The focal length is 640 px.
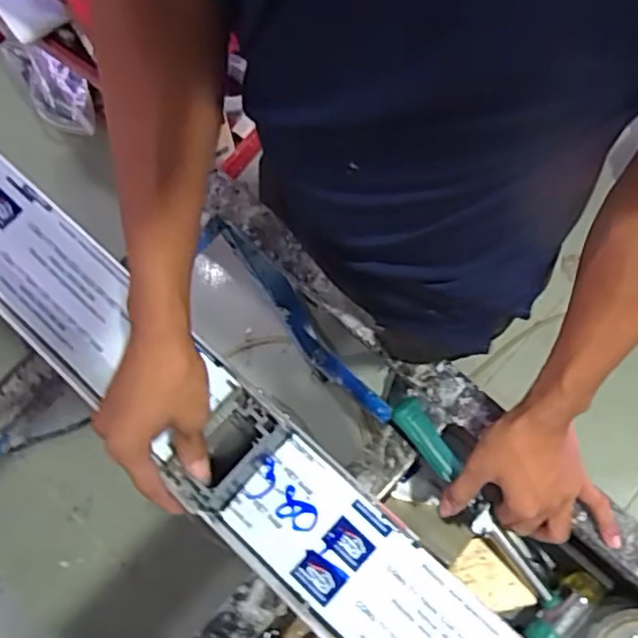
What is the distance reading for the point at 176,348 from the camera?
50.1 cm

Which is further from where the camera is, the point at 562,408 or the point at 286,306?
the point at 286,306

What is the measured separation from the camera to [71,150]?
5.861 feet

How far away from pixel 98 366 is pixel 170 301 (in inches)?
7.52

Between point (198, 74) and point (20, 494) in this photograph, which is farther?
point (20, 494)

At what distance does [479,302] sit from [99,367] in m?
0.369

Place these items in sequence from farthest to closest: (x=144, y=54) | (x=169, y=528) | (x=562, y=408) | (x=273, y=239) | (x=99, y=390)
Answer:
1. (x=169, y=528)
2. (x=273, y=239)
3. (x=99, y=390)
4. (x=562, y=408)
5. (x=144, y=54)

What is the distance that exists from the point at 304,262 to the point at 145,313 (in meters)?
0.240

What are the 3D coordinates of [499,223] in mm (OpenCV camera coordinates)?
(115, -60, 406)

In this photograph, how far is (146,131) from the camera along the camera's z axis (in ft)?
1.500

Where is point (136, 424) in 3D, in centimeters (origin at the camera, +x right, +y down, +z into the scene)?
(-13.8, 8.2, 50.4)

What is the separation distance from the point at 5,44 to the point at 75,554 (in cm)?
118.3

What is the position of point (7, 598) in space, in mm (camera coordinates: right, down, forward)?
(-683, 619, 1449)

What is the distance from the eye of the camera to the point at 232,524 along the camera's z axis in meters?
0.572

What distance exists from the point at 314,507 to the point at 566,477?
228 mm

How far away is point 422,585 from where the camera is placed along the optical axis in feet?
1.734

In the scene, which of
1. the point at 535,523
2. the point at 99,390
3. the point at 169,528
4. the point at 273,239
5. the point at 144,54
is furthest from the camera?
the point at 169,528

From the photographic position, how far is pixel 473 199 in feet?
1.292

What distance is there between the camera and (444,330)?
1.905 ft

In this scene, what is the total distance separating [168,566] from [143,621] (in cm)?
11.7

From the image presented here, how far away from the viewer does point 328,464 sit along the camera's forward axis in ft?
1.889

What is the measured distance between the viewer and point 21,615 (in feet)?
4.718

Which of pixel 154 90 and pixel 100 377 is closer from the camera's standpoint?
pixel 154 90
